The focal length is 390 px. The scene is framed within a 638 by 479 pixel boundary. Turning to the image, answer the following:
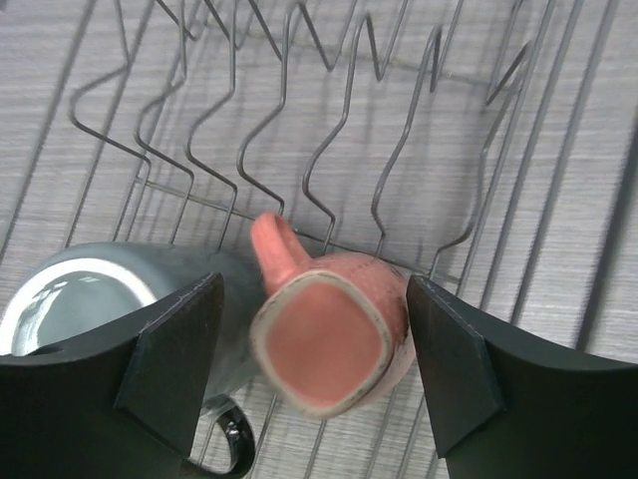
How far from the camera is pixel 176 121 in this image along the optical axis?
0.896ft

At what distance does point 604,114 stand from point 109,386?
10.56 inches

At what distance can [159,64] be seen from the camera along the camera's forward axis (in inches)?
11.07

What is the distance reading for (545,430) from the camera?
6.1 centimetres

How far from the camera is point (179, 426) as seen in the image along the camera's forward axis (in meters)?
0.106

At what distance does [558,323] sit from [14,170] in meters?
0.388

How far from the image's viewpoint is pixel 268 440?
9.33 inches

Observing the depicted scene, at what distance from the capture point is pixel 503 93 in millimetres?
232

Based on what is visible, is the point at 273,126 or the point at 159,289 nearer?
the point at 159,289

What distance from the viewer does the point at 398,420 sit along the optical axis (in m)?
0.224

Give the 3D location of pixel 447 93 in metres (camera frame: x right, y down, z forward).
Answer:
(0.078, -0.089, 0.238)

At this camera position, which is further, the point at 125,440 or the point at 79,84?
the point at 79,84

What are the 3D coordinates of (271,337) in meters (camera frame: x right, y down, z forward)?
(-0.017, 0.034, 0.134)

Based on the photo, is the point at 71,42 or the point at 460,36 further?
the point at 71,42

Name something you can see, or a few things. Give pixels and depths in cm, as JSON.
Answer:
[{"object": "salmon-pink handled cup", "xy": [329, 345], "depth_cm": 13.0}]

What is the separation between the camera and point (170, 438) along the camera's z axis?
10.0 centimetres

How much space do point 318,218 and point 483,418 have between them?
0.578 feet

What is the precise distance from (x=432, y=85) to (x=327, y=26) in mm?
81
